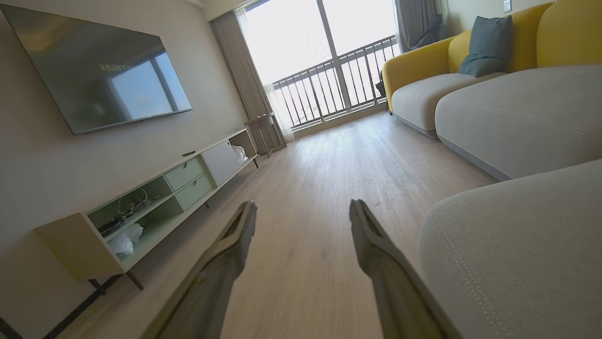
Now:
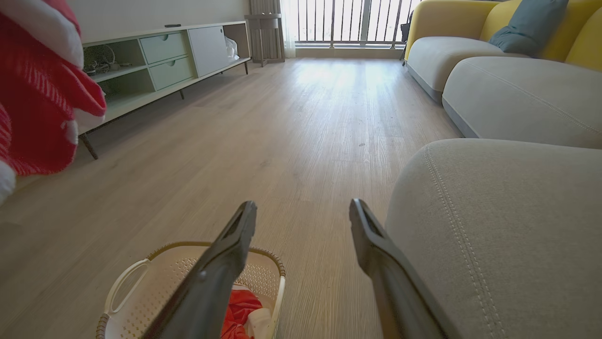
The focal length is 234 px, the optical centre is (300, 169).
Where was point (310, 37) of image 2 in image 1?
[302, 120]
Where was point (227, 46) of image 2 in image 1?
[236, 152]
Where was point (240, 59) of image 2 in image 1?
[249, 159]
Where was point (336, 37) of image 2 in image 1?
[324, 112]
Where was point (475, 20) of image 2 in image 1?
[438, 58]
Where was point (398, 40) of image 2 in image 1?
[378, 96]
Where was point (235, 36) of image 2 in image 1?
[241, 142]
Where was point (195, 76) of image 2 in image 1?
[215, 186]
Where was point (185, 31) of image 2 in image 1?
[199, 155]
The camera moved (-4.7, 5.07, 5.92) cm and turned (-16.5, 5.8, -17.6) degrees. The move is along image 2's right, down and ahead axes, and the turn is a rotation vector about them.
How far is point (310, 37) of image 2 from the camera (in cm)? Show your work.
Match in image 1: (302, 120)
Lens distortion: small
With the camera's turn undone = (302, 120) rotated by (16.5, -5.8, 17.6) degrees = (305, 43)
Parallax in y = 43 − 37 = 6 px, too small to triangulate
Estimated depth ≈ 322.7 cm
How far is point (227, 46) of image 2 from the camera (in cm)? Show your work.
Match in image 1: (236, 152)
Lens distortion: small
With the camera's turn undone = (236, 152) rotated by (16.5, -5.8, 17.6) degrees = (224, 55)
Parallax in y = 55 − 46 = 9 px, too small to triangulate
Estimated depth ≈ 203.0 cm
